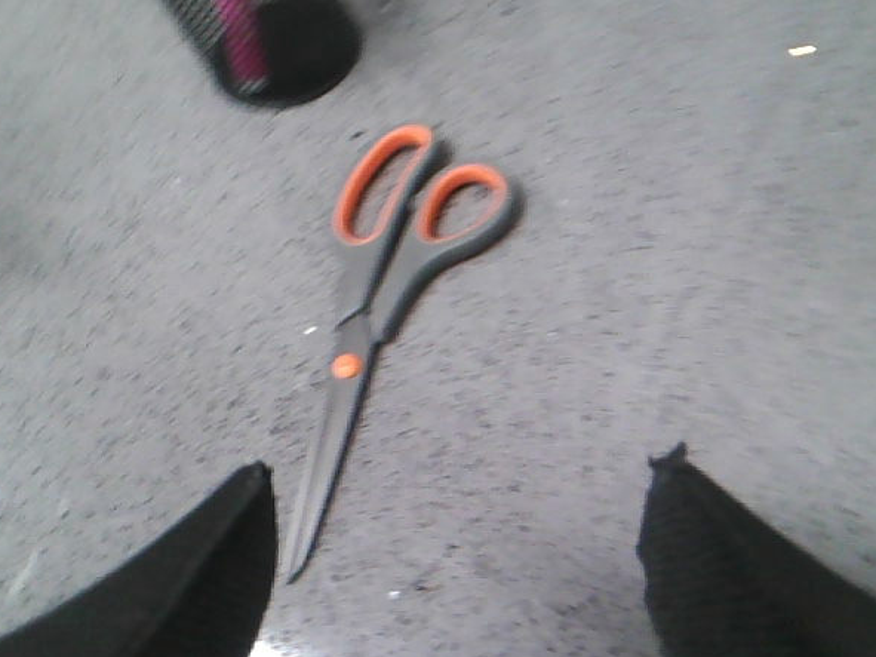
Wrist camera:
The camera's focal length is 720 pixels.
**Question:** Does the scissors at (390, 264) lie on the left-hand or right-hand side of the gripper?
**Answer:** left

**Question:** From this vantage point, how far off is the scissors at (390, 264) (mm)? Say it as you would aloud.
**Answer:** two hundred ninety-nine millimetres

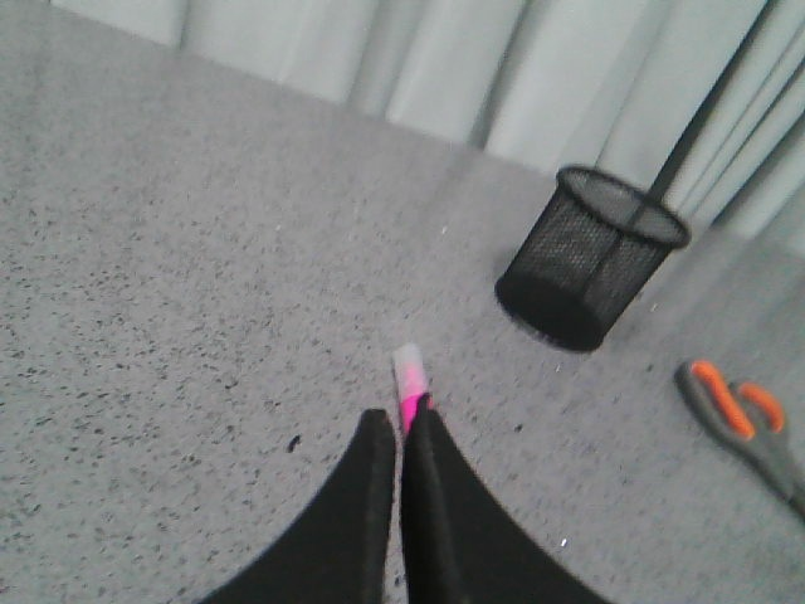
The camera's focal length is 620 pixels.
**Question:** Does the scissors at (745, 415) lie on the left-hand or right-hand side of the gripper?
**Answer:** right

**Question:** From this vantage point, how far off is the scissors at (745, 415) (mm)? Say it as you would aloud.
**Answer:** four hundred two millimetres

